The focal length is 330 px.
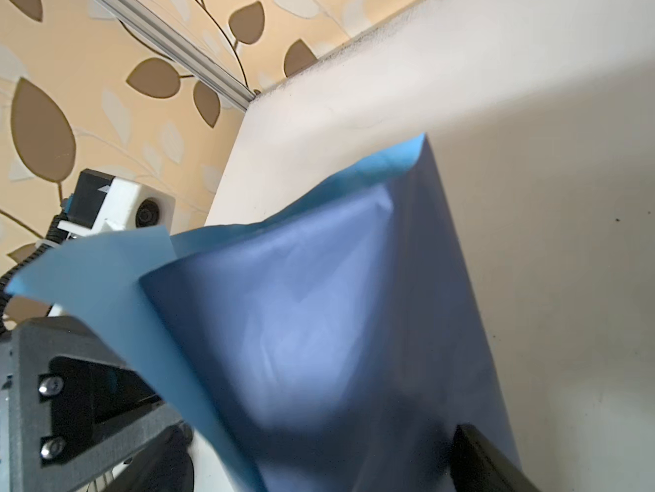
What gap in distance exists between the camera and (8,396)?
12.5 centimetres

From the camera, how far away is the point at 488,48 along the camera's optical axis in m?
0.295

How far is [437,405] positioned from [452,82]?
298mm

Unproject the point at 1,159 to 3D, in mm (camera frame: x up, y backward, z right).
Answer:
(127, -505, -510)

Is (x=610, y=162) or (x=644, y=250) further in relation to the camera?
(x=610, y=162)

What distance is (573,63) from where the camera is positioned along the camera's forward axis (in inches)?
9.30

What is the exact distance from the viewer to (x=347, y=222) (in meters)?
0.069

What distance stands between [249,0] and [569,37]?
0.449 m

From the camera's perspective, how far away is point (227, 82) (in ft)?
2.314

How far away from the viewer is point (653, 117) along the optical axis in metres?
0.192

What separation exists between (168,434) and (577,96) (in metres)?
0.286

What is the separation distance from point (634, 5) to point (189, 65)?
26.98 inches

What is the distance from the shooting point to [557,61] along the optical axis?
9.65 inches

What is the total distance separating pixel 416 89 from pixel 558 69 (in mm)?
128

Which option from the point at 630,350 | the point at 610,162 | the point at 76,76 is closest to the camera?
the point at 630,350

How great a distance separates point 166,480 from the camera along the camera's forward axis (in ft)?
0.252

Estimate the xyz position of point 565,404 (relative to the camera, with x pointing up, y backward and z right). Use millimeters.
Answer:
(-76, -172, 122)

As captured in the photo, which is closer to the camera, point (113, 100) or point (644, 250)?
point (644, 250)

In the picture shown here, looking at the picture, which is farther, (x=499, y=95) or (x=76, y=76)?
(x=76, y=76)

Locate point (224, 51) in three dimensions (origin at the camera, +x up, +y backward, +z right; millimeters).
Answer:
(350, -641, -199)

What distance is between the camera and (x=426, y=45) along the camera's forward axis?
13.98 inches

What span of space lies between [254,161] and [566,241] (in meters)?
0.477

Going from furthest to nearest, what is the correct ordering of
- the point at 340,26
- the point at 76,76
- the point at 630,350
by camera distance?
the point at 76,76 > the point at 340,26 > the point at 630,350
